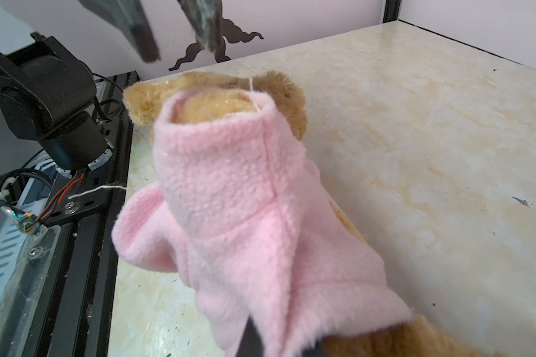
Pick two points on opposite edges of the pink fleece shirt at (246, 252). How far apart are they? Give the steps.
Real span: about 6.8 cm
Edge pixels: (156, 120), (311, 345)
Span in pixels = sqrt((311 - 156)^2 + (345 - 120)^2) = 273 px
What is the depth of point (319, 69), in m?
0.53
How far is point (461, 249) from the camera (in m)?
0.23
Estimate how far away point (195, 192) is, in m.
0.07
